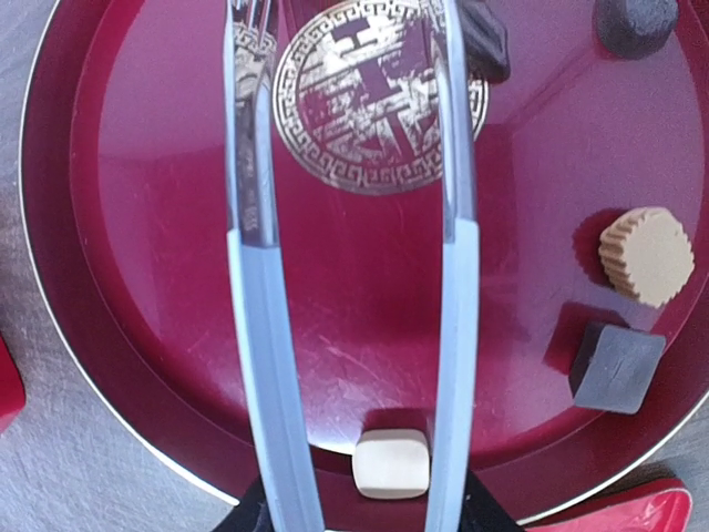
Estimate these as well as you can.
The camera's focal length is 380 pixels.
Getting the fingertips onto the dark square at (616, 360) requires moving 3.0 in right, 0.9 in up and 0.4 in forward.
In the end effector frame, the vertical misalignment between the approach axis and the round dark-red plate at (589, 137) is 3.3 in up.
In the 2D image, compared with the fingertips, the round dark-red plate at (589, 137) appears higher.
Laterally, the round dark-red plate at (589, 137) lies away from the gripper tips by 2.9 in right.
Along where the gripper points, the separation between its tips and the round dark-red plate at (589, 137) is 1.9 in.
